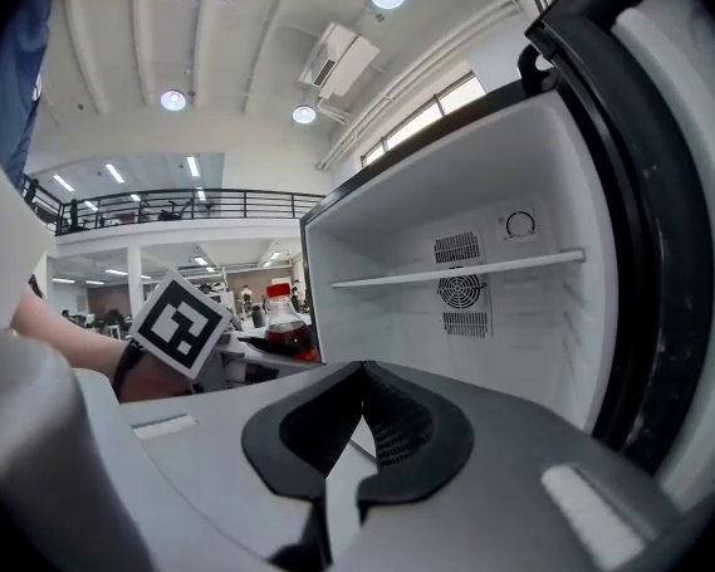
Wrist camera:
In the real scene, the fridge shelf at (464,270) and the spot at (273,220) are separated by 4.6 metres, point to point.
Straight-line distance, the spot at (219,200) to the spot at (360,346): 4.6 metres.
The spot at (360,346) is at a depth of 0.4 metres.
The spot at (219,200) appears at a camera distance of 3.3 metres.
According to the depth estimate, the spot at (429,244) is 0.4 metres from the camera.
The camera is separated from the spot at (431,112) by 2.5 metres.
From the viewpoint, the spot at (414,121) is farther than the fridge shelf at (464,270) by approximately 2.7 metres.
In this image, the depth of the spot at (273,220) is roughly 4.0 metres.
